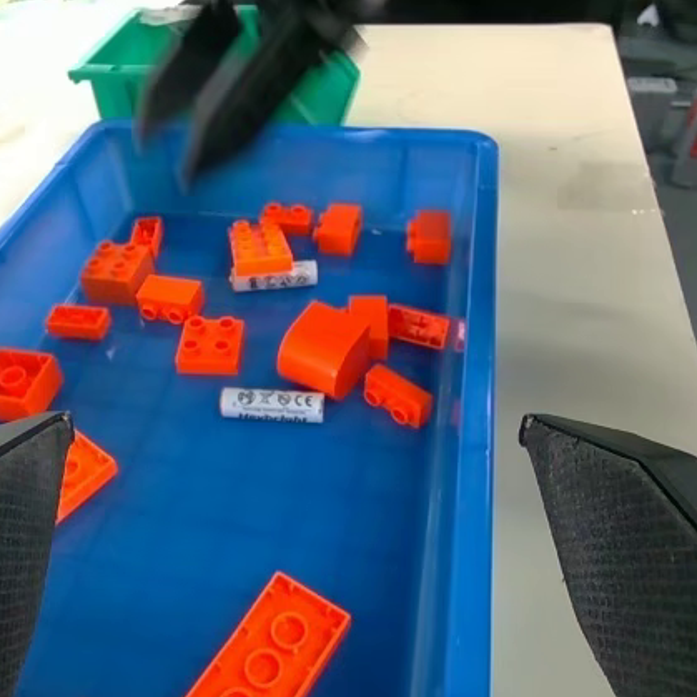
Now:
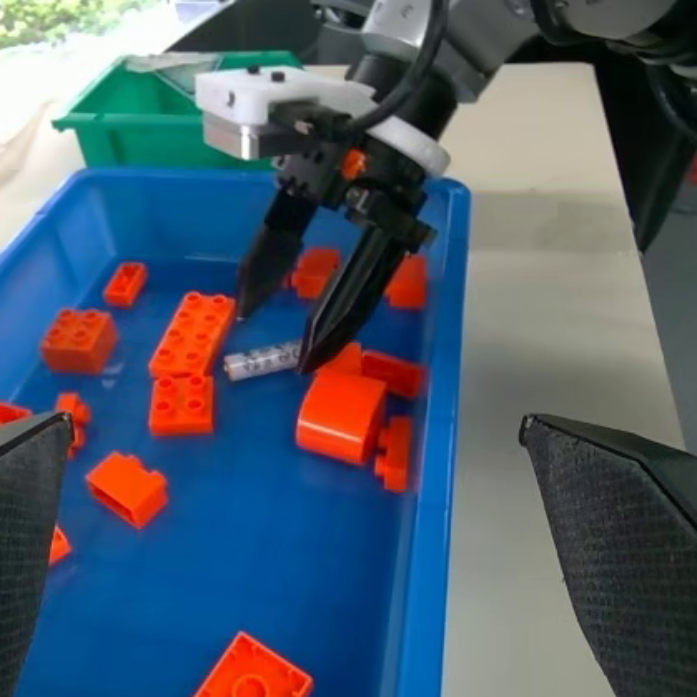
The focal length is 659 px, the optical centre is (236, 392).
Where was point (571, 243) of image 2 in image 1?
[592, 201]
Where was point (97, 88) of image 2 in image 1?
[111, 40]
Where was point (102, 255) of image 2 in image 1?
[119, 209]
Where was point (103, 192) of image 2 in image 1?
[121, 144]
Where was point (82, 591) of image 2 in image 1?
[114, 535]
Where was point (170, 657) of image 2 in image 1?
[206, 598]
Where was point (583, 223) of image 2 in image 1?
[604, 182]
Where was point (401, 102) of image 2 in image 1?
moved
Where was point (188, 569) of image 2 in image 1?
[220, 514]
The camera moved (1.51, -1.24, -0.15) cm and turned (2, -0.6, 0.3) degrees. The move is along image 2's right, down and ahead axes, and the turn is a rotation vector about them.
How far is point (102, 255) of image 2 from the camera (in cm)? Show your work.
Match in image 1: (119, 209)
Lens distortion: small
Corrected for the turn = (119, 209) rotated by (-2, 0.6, -0.3) degrees = (126, 234)
Disparity in x = 126 - 102 = 24 px
Pixels from centre = 126 - 236 = -110 px
Depth = (focal length × move right - pixels from centre × move ahead) / disparity = (659 × 1.51 - (-110) × (-0.15)) / 24 = (995.09 - 16.5) / 24 = 978.59 / 24 = 40.8 cm
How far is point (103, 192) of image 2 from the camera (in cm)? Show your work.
Match in image 1: (121, 144)
Lens distortion: small
Corrected for the turn = (121, 144) rotated by (-2, 0.6, -0.3) degrees = (128, 171)
Disparity in x = 128 - 103 = 25 px
Pixels from centre = 128 - 236 = -108 px
Depth = (focal length × move right - pixels from centre × move ahead) / disparity = (659 × 1.51 - (-108) × (-0.15)) / 25 = (995.09 - 16.2) / 25 = 978.89 / 25 = 39.2 cm
